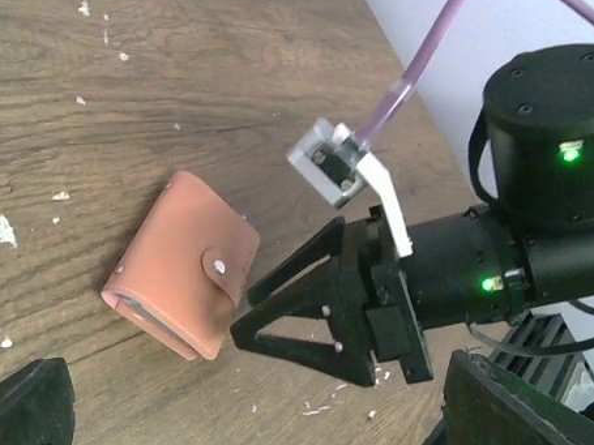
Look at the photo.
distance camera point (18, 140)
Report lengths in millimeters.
Roughly 287 mm from the viewpoint.
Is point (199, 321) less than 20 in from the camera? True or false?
true
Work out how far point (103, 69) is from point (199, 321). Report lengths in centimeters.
Best guess: 19.4 cm.
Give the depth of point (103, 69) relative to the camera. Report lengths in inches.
Close to 13.9 in.
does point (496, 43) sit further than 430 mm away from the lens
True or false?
true
